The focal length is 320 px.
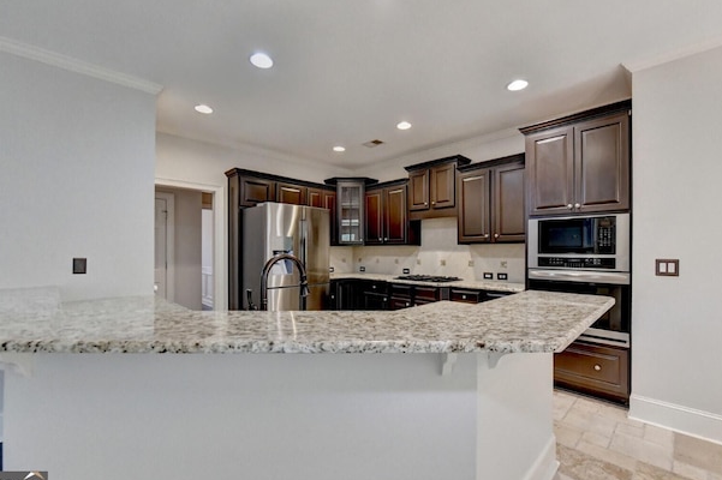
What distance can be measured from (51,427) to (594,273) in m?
3.22

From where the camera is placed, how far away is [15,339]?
2.60ft

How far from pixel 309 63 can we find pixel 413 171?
219 centimetres

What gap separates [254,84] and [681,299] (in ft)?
11.3

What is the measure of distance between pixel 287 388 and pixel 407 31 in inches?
80.3

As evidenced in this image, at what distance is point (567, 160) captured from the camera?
9.01 ft

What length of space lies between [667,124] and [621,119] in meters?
0.29

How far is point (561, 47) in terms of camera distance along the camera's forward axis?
84.0 inches

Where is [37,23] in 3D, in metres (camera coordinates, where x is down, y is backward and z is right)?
(-1.26, -1.86, -1.88)

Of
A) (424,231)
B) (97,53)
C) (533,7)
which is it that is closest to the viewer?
(533,7)

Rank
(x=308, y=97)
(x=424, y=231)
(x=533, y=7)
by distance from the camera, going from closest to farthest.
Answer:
(x=533, y=7), (x=308, y=97), (x=424, y=231)

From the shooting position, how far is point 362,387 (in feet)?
3.55

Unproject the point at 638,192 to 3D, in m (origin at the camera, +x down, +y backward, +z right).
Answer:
(-0.34, -2.35, 1.98)

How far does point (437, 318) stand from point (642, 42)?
2351mm

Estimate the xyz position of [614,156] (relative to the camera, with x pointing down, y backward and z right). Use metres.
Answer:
(-0.64, -2.51, 1.94)

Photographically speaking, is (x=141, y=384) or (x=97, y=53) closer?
(x=141, y=384)

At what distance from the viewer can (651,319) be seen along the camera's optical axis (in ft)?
7.55

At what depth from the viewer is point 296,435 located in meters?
1.08

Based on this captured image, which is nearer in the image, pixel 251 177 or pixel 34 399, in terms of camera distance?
pixel 34 399

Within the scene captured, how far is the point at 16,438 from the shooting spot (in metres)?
1.02

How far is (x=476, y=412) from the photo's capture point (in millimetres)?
1113

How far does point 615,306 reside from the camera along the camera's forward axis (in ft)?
8.19
